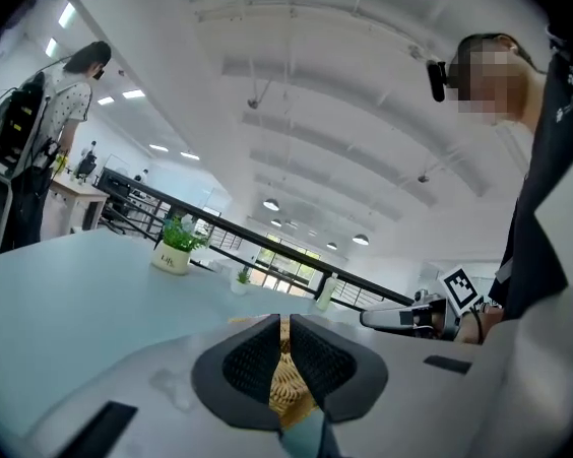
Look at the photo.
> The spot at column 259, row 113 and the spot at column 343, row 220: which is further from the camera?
spot at column 343, row 220
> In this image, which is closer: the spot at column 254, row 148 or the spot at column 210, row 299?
spot at column 210, row 299
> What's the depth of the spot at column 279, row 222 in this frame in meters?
7.03
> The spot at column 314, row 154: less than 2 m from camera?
Nope.
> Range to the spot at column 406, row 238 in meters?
4.12
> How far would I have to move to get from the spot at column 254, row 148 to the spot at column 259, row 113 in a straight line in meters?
1.31
